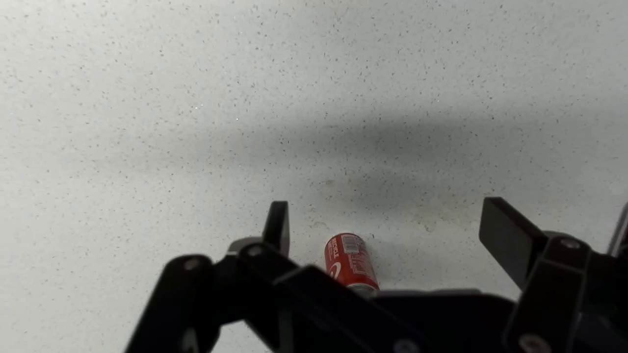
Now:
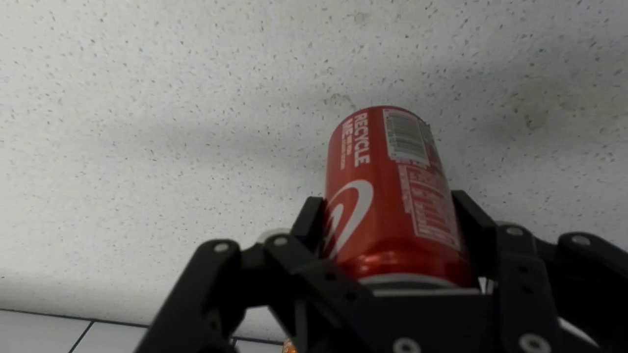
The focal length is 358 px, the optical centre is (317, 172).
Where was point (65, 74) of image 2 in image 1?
[135, 223]
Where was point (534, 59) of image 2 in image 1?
[423, 197]
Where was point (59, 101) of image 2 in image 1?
[127, 240]
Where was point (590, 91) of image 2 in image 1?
[454, 210]
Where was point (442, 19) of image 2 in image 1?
[373, 181]
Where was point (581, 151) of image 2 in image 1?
[458, 241]
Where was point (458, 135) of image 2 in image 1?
[390, 238]
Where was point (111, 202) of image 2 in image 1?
hidden
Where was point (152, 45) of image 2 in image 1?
[201, 203]
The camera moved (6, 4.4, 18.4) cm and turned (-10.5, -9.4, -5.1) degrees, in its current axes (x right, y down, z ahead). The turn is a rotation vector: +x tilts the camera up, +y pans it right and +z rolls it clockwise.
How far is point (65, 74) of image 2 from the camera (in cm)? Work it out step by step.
Same point in image 1: (135, 223)
Lens distortion: small
With the camera's turn undone = (135, 223) rotated by (10.5, 9.4, 5.1) degrees = (204, 143)
Disparity in x = 204 - 65 = 139 px
Pixels from centre = 204 - 317 = -113 px
Depth = (focal length · move right - pixels from centre · move ahead) / disparity = (358 · 6 - (-113) · 18.4) / 139 = (2148 - (-2079.2)) / 139 = 4227.2 / 139 = 30.4 cm
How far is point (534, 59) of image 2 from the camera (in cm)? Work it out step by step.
Same point in image 1: (423, 197)
Lens distortion: small
With the camera's turn undone = (423, 197) rotated by (10.5, 9.4, 5.1) degrees = (491, 143)
Disparity in y = 143 - 59 = 84 px
Pixels from centre = 143 - 172 = -29 px
Depth = (focal length · move down - pixels from centre · move ahead) / disparity = (358 · 4.4 - (-29) · 18.4) / 84 = (1575.2 - (-533.6)) / 84 = 2108.8 / 84 = 25.1 cm
